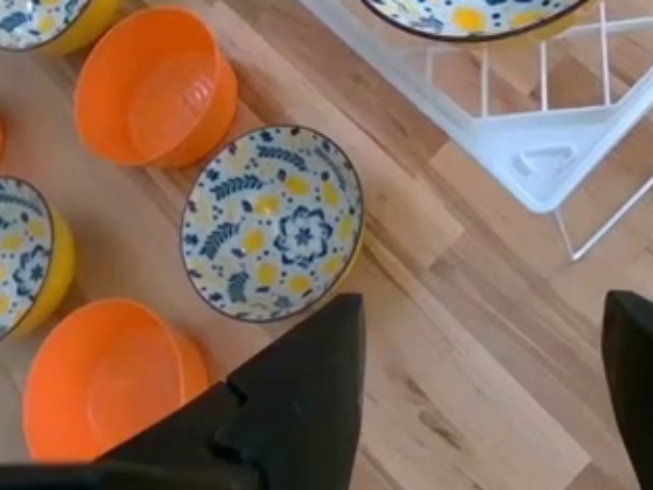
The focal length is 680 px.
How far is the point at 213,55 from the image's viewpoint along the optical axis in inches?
20.08

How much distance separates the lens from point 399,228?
0.431 m

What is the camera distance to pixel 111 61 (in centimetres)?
52.6

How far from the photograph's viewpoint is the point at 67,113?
1.906ft

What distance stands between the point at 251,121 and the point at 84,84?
12.7 cm

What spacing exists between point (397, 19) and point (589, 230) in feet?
0.695

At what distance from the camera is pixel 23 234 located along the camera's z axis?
1.801 ft

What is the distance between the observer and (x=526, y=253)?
39.1 cm

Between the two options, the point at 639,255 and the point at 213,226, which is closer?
the point at 639,255

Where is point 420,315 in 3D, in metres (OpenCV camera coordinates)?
(0.059, 0.043, 0.413)

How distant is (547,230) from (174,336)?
239 millimetres

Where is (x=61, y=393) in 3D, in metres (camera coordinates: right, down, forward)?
(-0.173, 0.098, 0.486)

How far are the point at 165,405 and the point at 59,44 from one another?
29.0 cm

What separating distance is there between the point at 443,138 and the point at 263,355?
36.7 centimetres

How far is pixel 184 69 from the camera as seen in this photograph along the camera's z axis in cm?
52.8

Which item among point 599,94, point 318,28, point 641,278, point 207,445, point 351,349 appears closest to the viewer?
point 207,445

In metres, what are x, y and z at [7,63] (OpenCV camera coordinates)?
(-0.276, -0.160, 0.628)

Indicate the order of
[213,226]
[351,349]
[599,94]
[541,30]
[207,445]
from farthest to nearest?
[213,226] → [599,94] → [541,30] → [351,349] → [207,445]

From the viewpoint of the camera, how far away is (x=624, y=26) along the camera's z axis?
38.4 centimetres

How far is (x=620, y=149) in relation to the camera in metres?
0.379

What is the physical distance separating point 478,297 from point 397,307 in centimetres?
5.2

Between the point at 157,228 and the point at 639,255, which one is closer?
the point at 639,255

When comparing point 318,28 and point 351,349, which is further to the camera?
point 318,28
